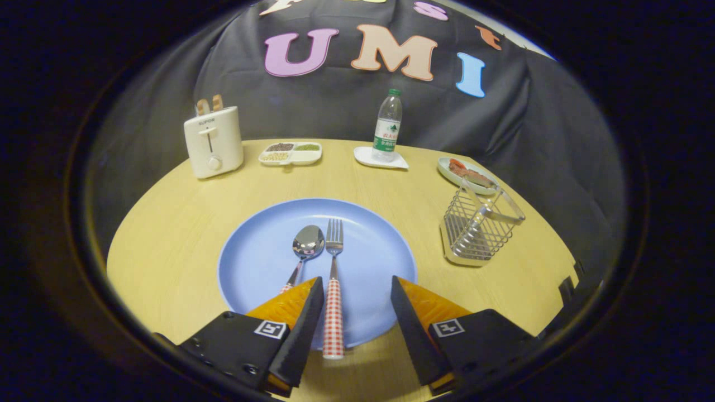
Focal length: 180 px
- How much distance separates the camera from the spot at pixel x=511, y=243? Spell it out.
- two hundred fifty-six millimetres
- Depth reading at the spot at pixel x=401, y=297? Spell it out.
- one hundred fourteen millimetres
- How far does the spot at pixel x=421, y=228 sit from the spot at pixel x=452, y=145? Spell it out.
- six hundred ninety-nine millimetres
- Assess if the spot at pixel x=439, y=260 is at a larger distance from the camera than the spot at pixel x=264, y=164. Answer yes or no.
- no
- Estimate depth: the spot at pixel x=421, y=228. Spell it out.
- two hundred sixty-nine millimetres
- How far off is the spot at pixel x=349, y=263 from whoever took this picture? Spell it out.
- one hundred ninety millimetres
